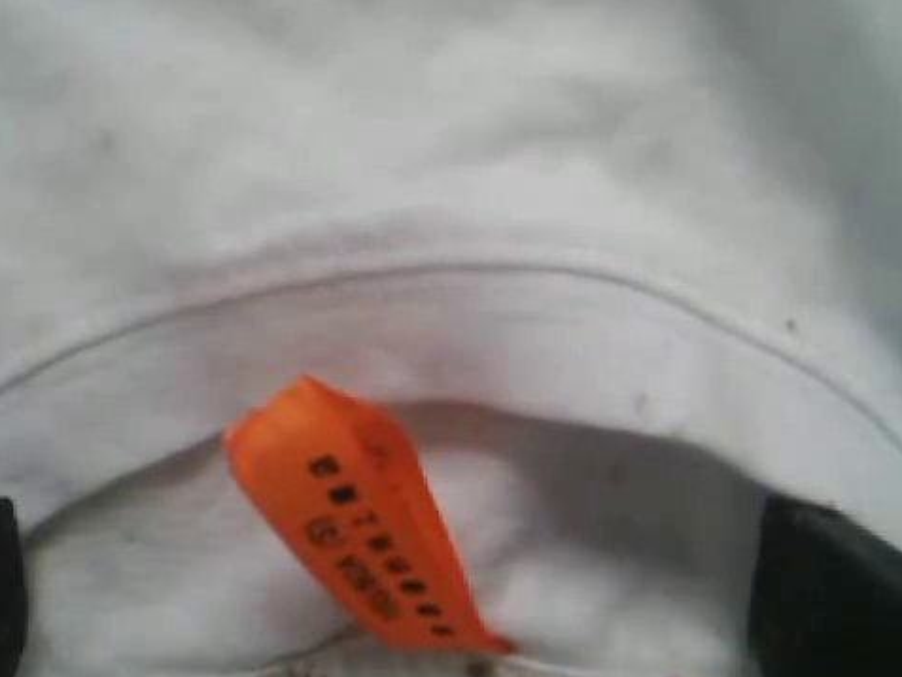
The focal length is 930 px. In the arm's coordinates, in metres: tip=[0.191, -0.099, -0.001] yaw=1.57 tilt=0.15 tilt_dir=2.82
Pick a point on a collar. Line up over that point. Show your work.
Collar: pixel (409, 314)
Spot straight below the gripper: (396, 565)
Gap right in the image ≈ 0.001 m
Gap up in the image ≈ 0.032 m
Image right, in the arm's axes = (cos(yaw), sin(yaw)) = (cos(1.57), sin(1.57)) = (0.001, 1.000)
Image up, in the arm's axes = (-sin(yaw), cos(yaw)) = (-1.000, 0.001)
Move = gap right * image right + gap up * image up = 0.001 * (0.001, 1.000) + 0.032 * (-1.000, 0.001) = (-0.032, 0.001) m
New position = tip + move = (0.191, -0.099) + (-0.032, 0.001) = (0.159, -0.098) m
Length of the move = sqrt((-0.032)^2 + 0.001^2) = 0.032 m
Lined up before the move (within 0.02 m)? 0.032 >= 0.02, so no
